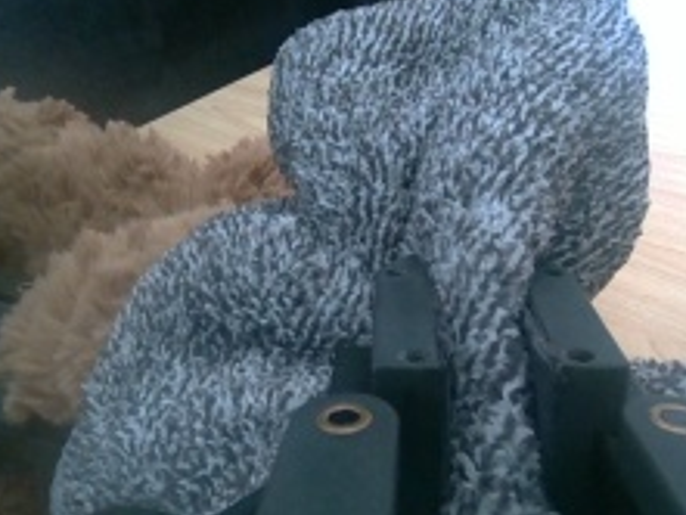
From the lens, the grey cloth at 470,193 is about 9.4 cm away.
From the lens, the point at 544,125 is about 9.6 cm away.
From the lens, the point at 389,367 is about 7.5 cm away.
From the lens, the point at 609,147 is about 10.7 cm away.
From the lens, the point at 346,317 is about 10.4 cm away.
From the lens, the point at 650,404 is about 7.2 cm away.
